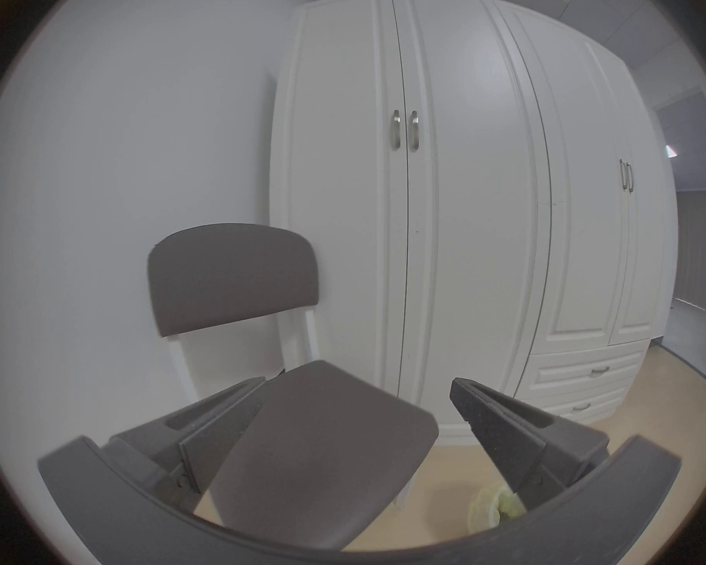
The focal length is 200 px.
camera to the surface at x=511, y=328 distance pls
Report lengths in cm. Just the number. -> 46.6
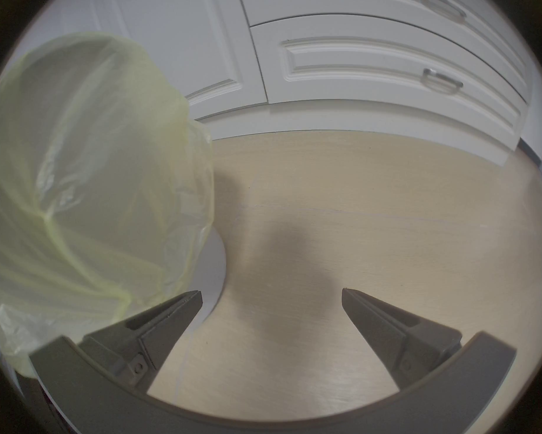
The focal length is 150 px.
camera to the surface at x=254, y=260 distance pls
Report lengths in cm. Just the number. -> 19.1
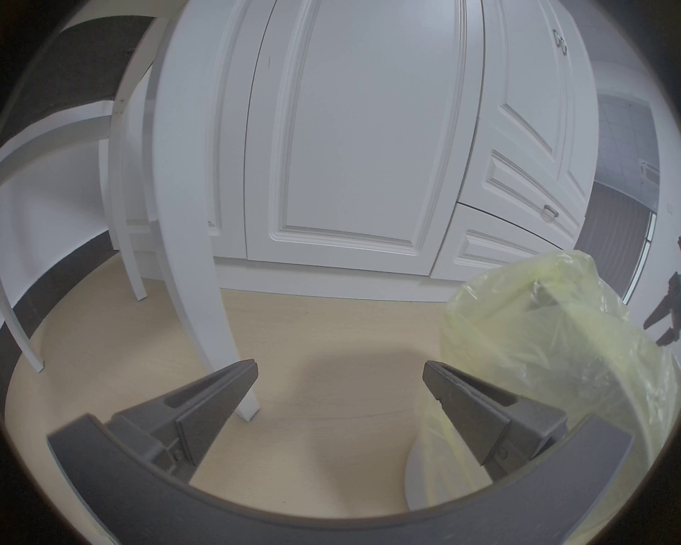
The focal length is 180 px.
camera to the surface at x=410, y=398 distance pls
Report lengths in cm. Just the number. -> 23.4
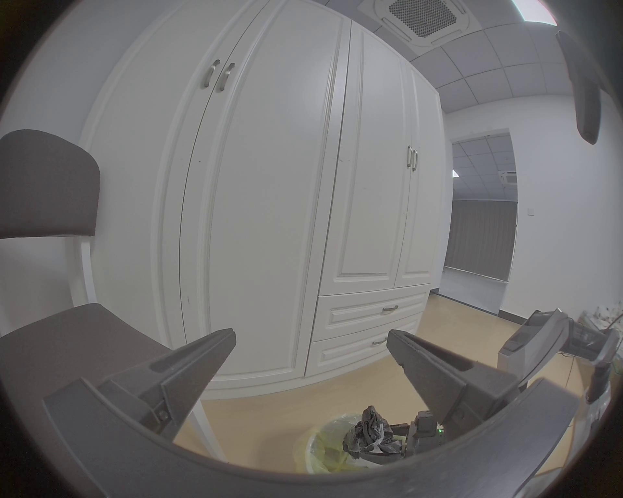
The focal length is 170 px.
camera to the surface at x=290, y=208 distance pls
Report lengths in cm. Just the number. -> 45.1
